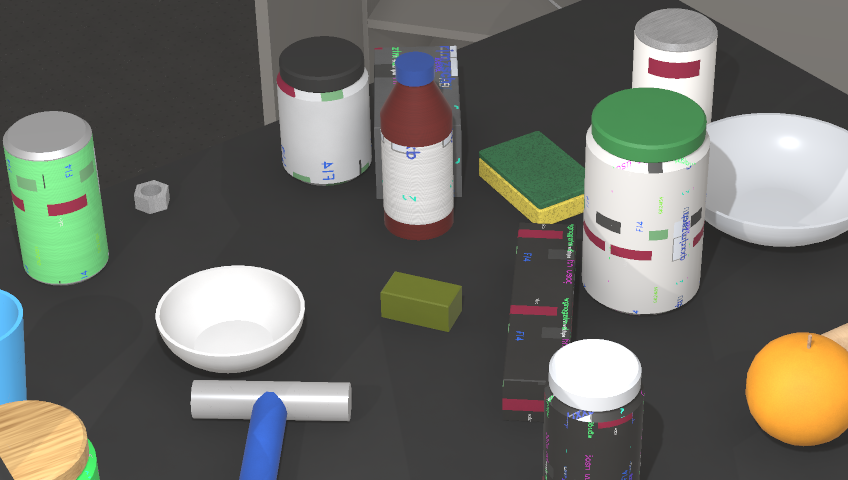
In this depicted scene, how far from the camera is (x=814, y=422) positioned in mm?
1337

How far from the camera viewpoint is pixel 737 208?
1604 millimetres

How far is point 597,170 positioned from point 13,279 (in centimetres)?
46.3

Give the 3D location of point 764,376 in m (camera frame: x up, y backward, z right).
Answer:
(-0.092, -1.349, 0.229)

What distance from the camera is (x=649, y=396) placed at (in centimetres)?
142.4

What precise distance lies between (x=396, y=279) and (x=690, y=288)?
220 mm

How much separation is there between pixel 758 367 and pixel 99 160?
6.839ft

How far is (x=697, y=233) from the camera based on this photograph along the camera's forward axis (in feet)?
4.833

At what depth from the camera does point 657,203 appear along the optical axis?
143.4cm

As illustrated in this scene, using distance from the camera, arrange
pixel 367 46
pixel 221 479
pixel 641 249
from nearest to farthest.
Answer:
pixel 221 479
pixel 641 249
pixel 367 46

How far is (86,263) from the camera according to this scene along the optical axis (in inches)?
60.49

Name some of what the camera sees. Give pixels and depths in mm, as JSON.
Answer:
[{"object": "hammer", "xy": [269, 413], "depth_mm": 1378}, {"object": "nut", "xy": [152, 197], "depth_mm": 1616}]

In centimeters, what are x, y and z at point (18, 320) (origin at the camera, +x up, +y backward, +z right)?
(-5.4, -134.1, -27.1)

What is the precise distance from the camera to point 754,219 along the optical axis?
159.1 centimetres

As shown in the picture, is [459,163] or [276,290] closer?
[276,290]

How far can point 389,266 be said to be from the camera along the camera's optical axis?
5.107 feet

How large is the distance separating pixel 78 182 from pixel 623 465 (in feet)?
1.556

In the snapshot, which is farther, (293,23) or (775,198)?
(293,23)
